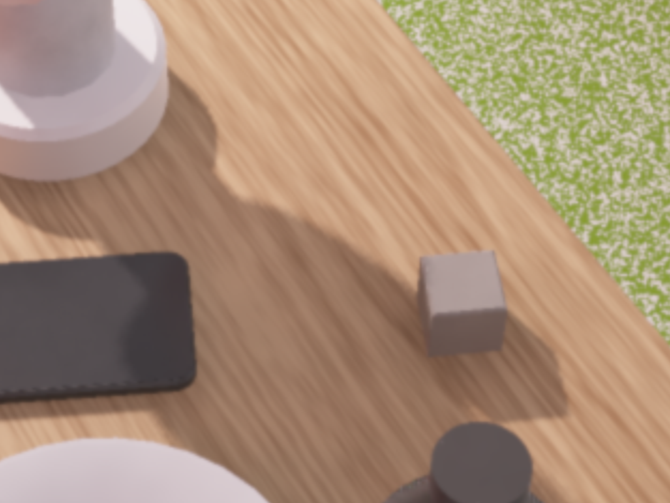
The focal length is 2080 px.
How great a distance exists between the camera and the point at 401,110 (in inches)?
37.53

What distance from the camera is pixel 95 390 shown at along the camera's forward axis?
2.787 feet

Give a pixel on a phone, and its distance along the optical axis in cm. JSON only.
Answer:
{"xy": [22, 332], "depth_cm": 86.4}

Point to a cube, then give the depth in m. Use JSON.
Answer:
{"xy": [461, 302], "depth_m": 0.850}

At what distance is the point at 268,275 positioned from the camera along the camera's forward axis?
895 millimetres

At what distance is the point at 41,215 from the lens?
0.912 meters
